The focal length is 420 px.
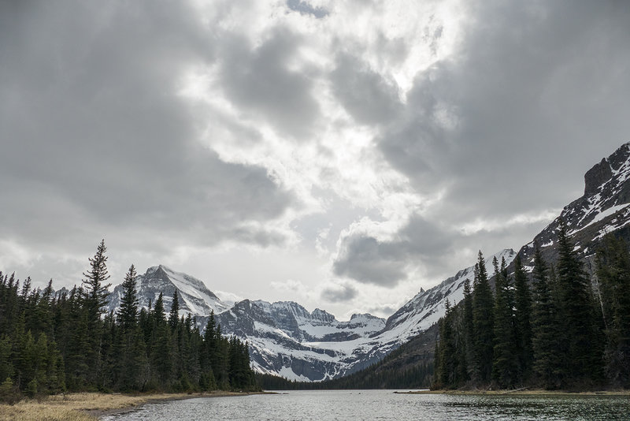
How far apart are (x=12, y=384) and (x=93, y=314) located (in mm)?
25552

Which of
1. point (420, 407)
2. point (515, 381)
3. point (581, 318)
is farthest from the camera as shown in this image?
point (515, 381)

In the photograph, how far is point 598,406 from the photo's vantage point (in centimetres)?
3738

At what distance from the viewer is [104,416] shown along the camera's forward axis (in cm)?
3856

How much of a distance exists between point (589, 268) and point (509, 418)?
4805cm

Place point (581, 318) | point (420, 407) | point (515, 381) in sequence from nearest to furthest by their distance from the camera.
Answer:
point (420, 407) → point (581, 318) → point (515, 381)

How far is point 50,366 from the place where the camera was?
183 ft

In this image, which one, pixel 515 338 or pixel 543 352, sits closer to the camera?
pixel 543 352

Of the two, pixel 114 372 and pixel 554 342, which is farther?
pixel 114 372

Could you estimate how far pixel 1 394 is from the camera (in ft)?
136

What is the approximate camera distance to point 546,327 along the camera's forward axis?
208ft

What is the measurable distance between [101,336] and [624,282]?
84236mm

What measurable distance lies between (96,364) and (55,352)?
35.8ft

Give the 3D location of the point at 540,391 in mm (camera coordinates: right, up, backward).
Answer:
(34204, -27399, -63656)

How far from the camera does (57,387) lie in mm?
56781

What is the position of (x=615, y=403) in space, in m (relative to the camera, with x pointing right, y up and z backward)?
(28.22, -18.08, -39.44)

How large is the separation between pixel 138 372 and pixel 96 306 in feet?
47.9

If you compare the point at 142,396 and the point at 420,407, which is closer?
the point at 420,407

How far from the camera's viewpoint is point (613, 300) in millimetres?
58656

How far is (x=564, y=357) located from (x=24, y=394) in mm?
70631

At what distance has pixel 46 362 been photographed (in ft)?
182

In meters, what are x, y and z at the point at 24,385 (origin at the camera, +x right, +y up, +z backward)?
(-35.26, -21.13, -50.88)

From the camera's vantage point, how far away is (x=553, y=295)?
66.6 m
